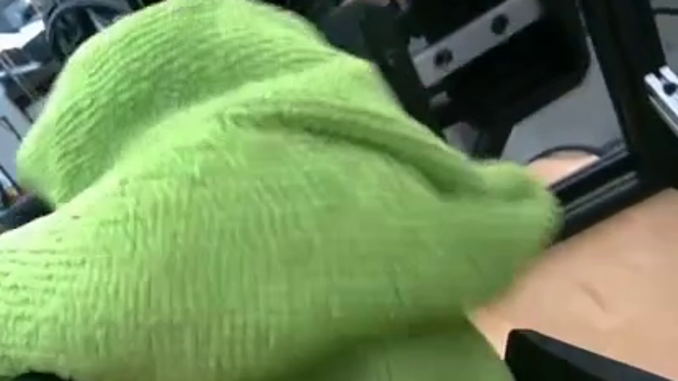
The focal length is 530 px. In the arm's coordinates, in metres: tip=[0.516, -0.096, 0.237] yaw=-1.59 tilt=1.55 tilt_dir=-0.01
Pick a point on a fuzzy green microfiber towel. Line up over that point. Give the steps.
Fuzzy green microfiber towel: at (268, 252)
Where the gripper would land: (330, 358)
Error right in the image ≈ 0.006 m (measured in the arm's xy plane; from this camera angle, the point appears left of the landing spot)
Error up in the image ≈ -0.025 m (measured in the arm's xy plane; from this camera angle, the point appears above the landing spot)
Image right, in the arm's axes = (cos(yaw), sin(yaw)) = (cos(-1.59), sin(-1.59)) = (-0.019, -1.000)
Image up, in the arm's axes = (-sin(yaw), cos(yaw)) = (1.000, -0.019)
Move = error right × image right + error up × image up = 0.006 × (-0.019, -1.000) + (-0.025) × (1.000, -0.019) = (-0.025, -0.006) m
Target = tip + move = (0.516, -0.096) + (-0.025, -0.006) = (0.491, -0.102) m
Length of the move = √((-0.025)² + (-0.006)²) = 0.026 m
Lined up before the move (within 0.02 m)? 0.026 ≥ 0.02, so no
